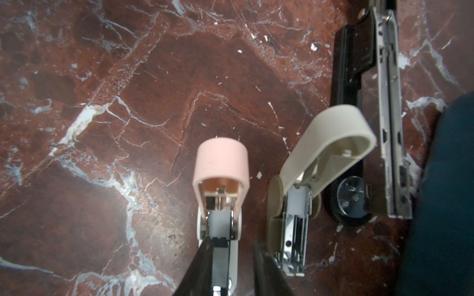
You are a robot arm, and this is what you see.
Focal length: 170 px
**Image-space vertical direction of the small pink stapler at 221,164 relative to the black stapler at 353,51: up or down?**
down

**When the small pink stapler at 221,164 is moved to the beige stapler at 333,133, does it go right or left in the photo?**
right

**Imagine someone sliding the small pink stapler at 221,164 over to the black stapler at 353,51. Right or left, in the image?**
right

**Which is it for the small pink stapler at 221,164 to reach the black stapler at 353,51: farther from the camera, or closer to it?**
farther

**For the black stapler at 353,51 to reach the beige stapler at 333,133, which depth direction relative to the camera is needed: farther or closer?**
closer

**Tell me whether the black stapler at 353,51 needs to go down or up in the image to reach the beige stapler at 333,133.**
down

